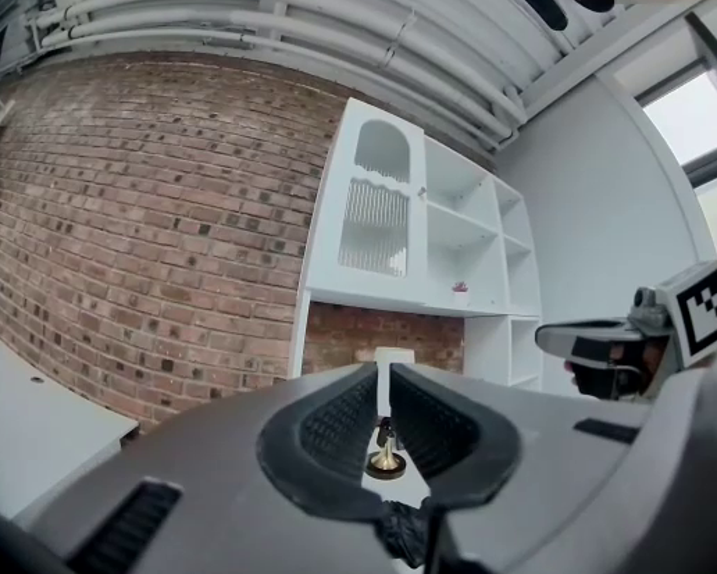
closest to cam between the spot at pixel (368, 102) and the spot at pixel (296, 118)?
The spot at pixel (296, 118)

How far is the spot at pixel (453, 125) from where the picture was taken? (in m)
About 1.128 metres

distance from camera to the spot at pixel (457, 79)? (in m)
About 0.954 metres

